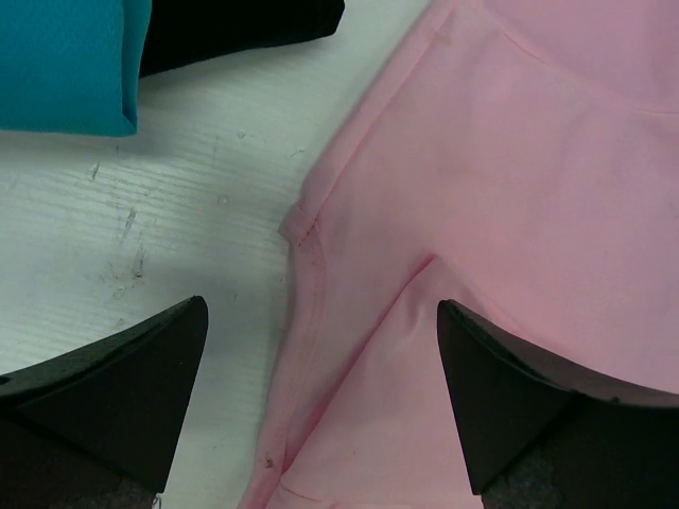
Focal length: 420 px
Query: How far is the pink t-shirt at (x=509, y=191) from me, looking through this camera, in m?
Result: 0.212
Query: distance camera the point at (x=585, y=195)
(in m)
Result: 0.228
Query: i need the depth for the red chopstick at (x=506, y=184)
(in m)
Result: No red chopstick in view.
